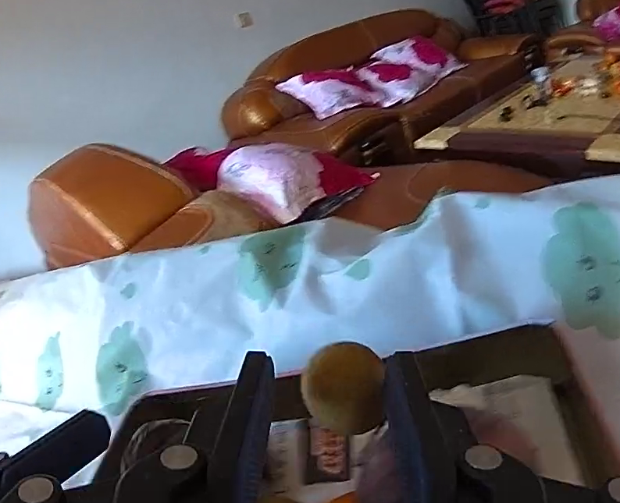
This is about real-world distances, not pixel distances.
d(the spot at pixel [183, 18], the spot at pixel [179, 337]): 2.63m
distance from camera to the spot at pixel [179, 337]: 0.28m
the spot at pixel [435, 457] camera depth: 0.08m
